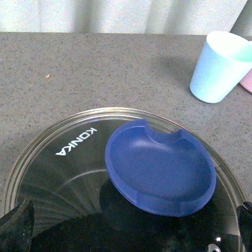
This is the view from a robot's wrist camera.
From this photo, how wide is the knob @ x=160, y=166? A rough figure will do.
6 cm

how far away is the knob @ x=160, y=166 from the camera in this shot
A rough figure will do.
14 cm

